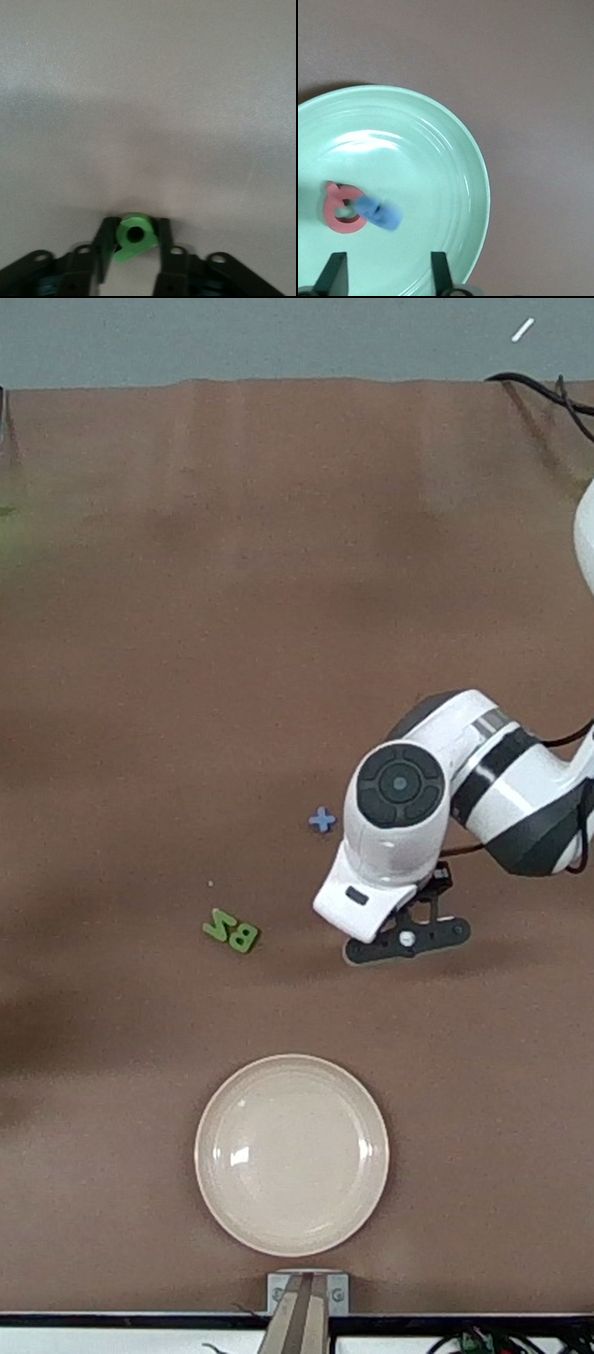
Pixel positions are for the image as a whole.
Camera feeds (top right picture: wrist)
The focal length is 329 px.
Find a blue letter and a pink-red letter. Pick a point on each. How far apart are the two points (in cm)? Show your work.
Blue letter: at (381, 212), depth ≈ 23.8 cm
Pink-red letter: at (340, 209), depth ≈ 22.5 cm
Offset across the image ≈ 2.7 cm
Depth offset = 23.8 - 22.5 = 1.3 cm
Total distance = √(offset across the image² + depth offset²) = √(2.7² + 1.3²) = 3.0 cm
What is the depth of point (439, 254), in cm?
15.3
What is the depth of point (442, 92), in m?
0.252
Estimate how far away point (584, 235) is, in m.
0.373
